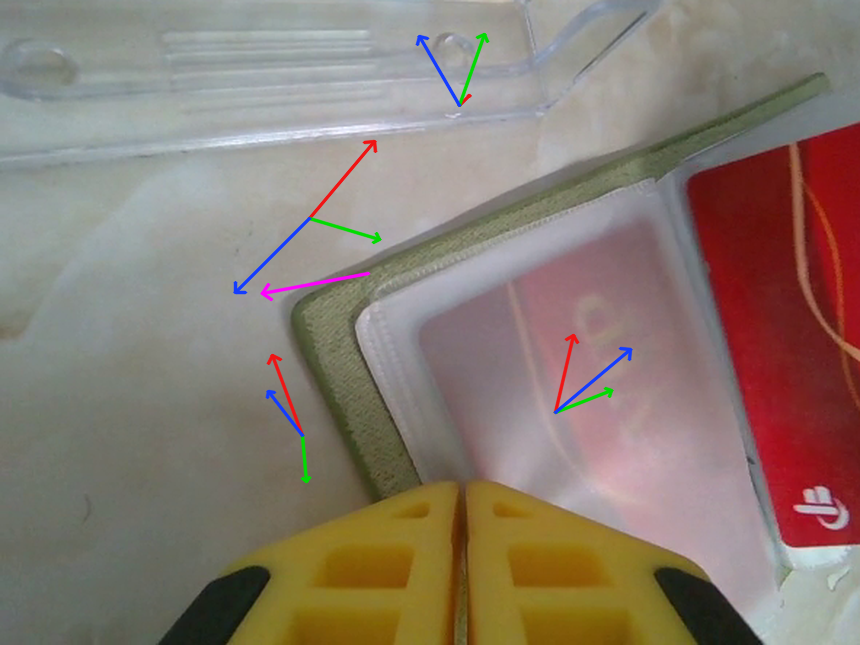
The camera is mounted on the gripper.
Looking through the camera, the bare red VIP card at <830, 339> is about 0.11m away.
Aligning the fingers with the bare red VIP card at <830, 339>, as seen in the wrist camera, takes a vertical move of 0.02m up.
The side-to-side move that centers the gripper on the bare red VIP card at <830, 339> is 0.07m right.
